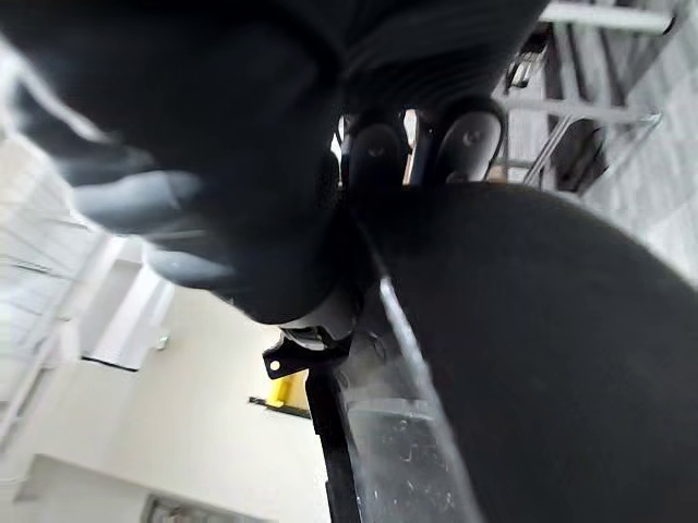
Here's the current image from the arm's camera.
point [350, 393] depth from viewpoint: 5.1 in
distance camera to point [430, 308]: 2.5 in
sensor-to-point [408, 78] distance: 2.6 in
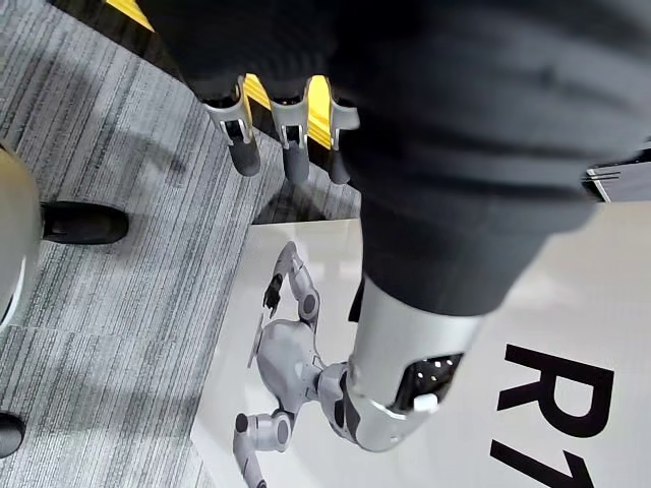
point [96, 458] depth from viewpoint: 21.0 in
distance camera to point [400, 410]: 4.9 in
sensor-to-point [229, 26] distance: 2.6 in
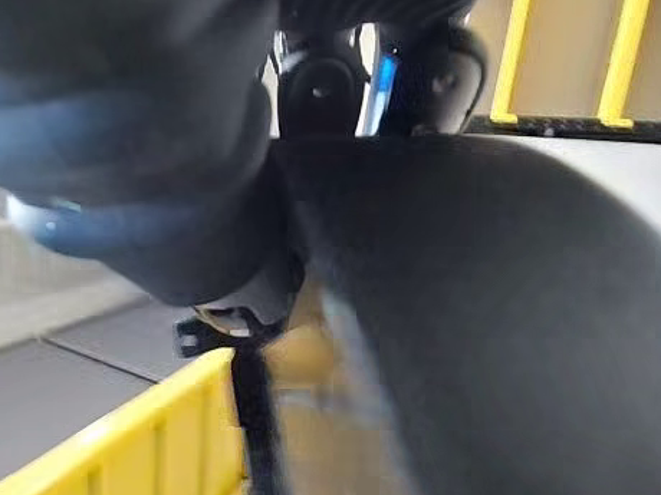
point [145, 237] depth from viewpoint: 2.6 in
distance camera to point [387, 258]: 2.6 in
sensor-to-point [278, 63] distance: 3.8 in
